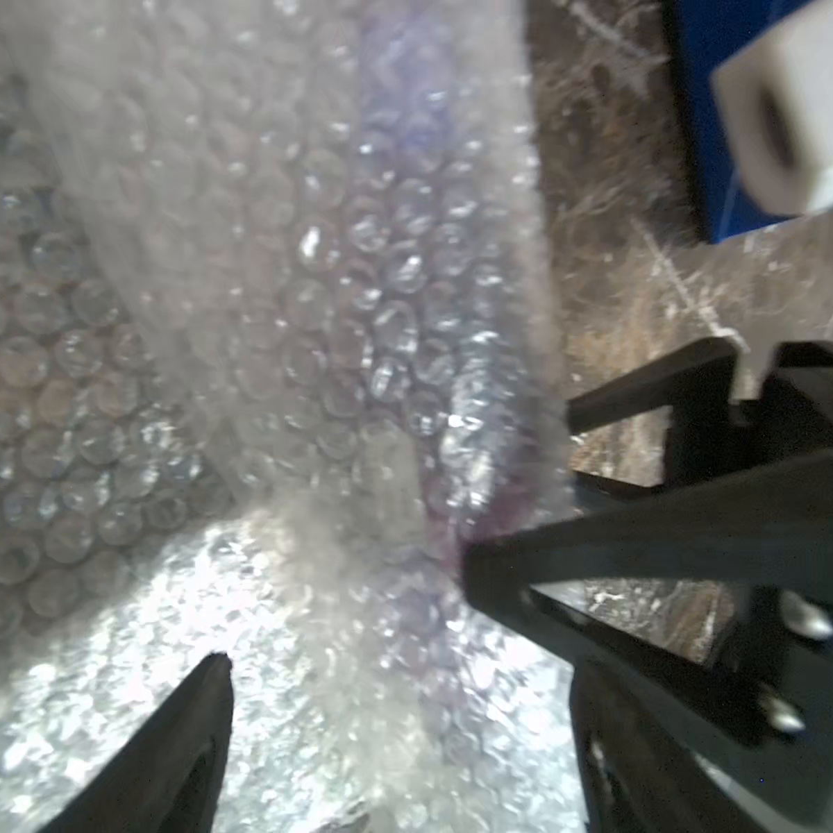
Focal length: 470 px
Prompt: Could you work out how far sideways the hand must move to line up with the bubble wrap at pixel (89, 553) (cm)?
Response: 7.3 to the left

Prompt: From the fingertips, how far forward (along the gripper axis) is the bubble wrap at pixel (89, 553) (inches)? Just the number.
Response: 0.9

